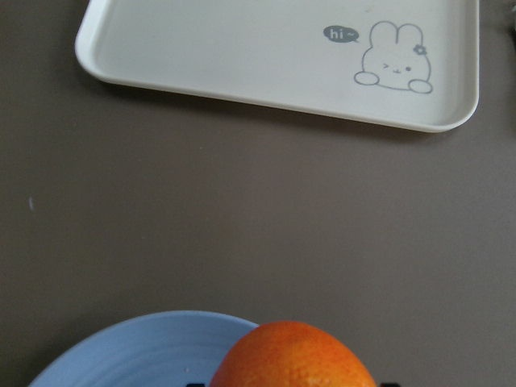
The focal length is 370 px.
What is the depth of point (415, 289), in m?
0.249
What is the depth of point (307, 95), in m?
0.286
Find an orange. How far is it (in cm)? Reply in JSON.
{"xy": [282, 354], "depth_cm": 13.4}
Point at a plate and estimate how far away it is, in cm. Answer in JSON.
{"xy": [395, 64], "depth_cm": 29.3}
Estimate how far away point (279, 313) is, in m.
0.245
